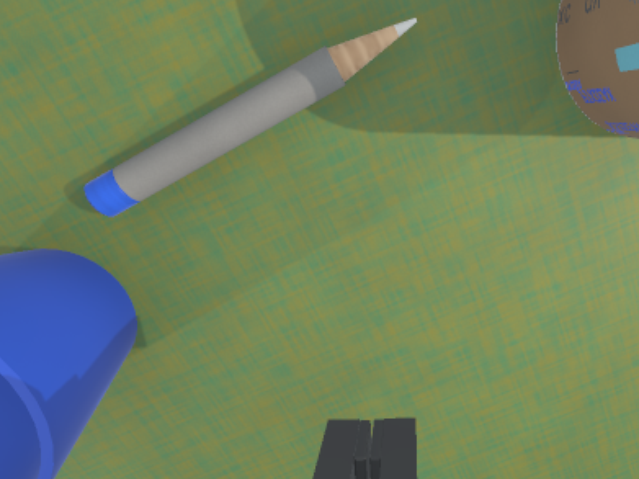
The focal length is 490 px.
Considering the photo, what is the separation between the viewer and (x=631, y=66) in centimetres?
12.1

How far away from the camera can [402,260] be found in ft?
0.64

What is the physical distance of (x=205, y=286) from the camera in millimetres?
207

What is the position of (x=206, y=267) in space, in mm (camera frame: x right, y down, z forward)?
(-41, 13, 205)

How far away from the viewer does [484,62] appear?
176 mm

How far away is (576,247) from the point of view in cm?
18.6

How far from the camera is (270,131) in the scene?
0.19 metres

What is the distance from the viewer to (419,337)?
20.2 centimetres

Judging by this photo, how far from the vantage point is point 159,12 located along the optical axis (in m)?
0.19

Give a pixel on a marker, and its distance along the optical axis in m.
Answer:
(237, 121), 0.178 m

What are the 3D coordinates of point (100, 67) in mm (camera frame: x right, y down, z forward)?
(-69, -54, 192)
